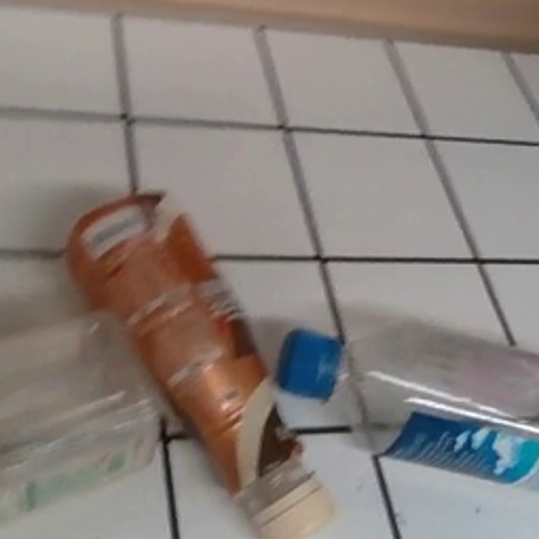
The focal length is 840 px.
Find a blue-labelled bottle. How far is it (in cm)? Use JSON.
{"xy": [440, 398], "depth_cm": 38.5}
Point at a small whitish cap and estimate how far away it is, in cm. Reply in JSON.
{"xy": [303, 512], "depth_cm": 33.5}
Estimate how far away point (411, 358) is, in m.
0.41
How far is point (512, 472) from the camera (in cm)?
36.8
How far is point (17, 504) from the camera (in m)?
0.31
